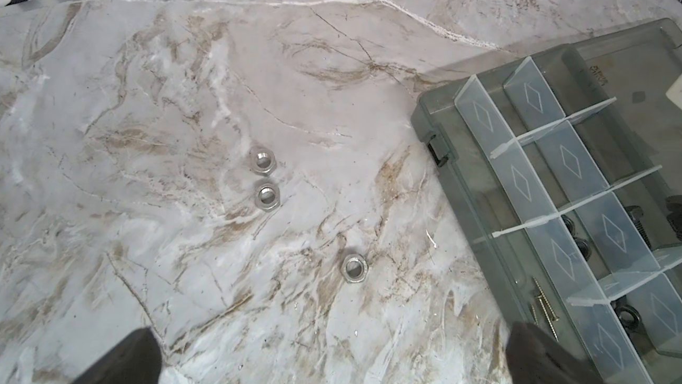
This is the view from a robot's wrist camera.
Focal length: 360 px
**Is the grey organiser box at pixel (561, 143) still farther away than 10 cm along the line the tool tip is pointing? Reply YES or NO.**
YES

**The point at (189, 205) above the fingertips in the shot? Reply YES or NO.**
YES

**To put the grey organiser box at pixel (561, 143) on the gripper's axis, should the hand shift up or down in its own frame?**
down

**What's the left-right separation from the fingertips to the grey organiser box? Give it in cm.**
right by 23.5

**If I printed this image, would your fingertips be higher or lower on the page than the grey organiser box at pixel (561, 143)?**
lower

